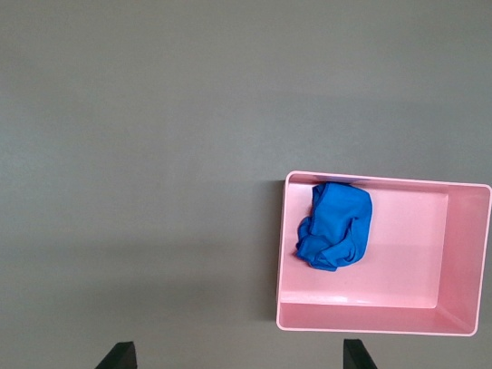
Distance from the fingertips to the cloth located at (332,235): 44 cm.
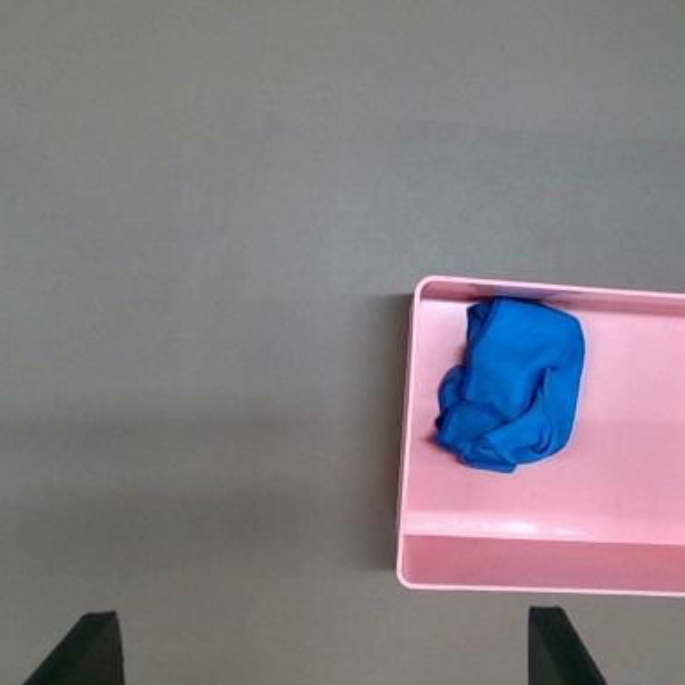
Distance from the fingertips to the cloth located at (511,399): 44 cm.
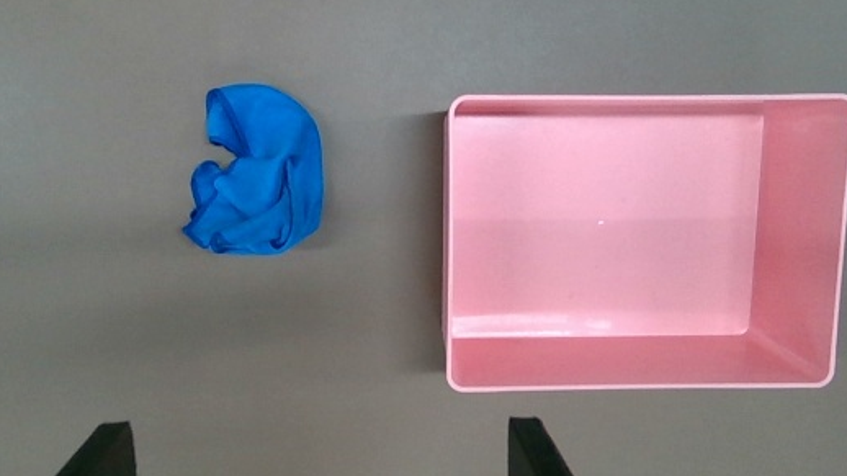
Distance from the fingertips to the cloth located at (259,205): 42 cm.
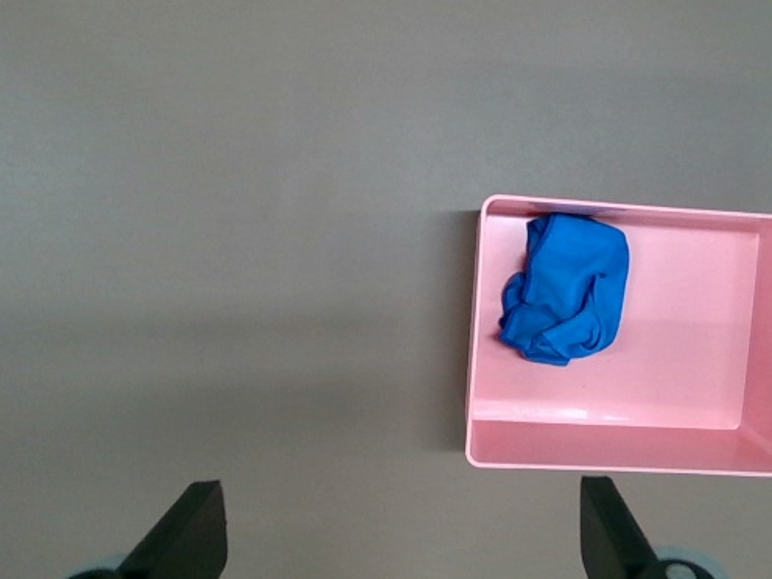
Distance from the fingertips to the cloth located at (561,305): 44 cm.
